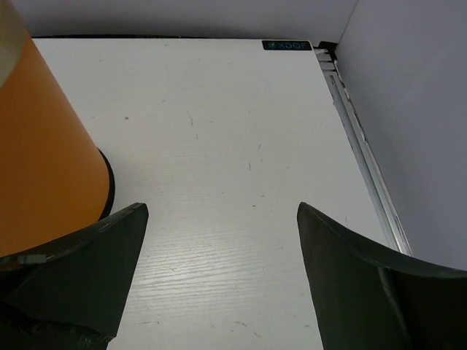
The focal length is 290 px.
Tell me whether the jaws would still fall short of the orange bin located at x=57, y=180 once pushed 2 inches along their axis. yes
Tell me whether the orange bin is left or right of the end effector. left
